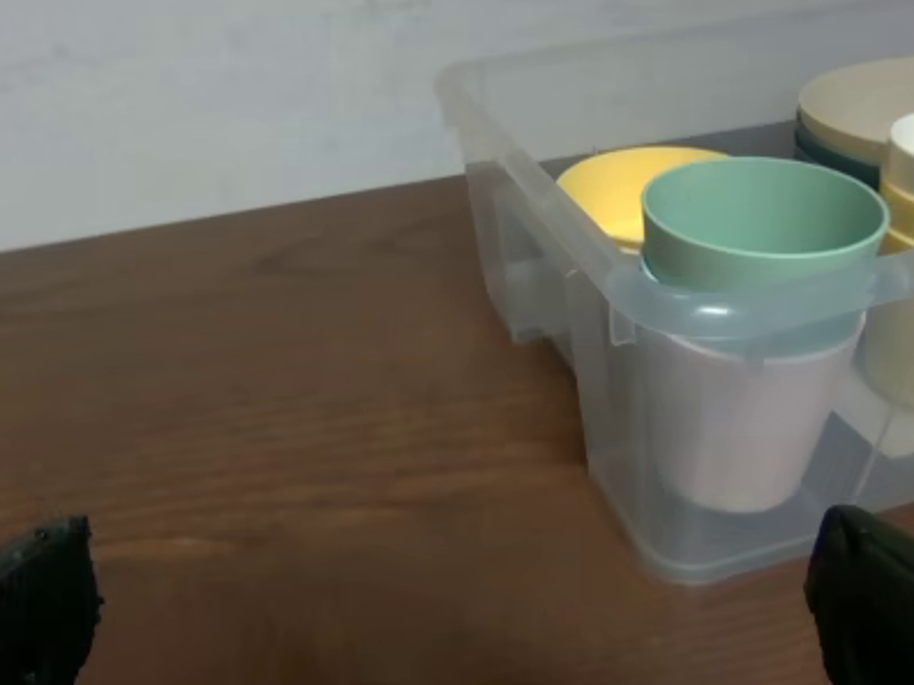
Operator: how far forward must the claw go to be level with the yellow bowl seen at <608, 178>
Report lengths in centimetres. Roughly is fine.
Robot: Something like 34 centimetres.
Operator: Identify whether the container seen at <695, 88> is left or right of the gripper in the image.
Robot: From what I can see, right.
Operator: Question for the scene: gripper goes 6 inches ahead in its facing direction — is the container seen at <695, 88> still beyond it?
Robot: Yep.
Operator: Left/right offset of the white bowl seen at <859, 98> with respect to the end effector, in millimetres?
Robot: It comes to 248 millimetres to the right.
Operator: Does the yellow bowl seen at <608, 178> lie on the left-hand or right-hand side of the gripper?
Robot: Hmm, right.
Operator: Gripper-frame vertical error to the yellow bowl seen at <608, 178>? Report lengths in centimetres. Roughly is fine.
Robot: Move 6 centimetres down.
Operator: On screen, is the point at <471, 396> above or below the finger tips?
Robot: The point at <471, 396> appears above the finger tips in the frame.
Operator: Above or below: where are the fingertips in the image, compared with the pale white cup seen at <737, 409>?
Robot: In the image, the fingertips are below the pale white cup seen at <737, 409>.
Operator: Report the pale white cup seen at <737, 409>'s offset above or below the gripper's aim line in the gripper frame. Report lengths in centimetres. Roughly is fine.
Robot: It's 6 centimetres down in the gripper's frame.
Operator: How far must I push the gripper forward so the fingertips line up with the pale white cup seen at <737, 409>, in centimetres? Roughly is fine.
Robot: Estimated 12 centimetres.
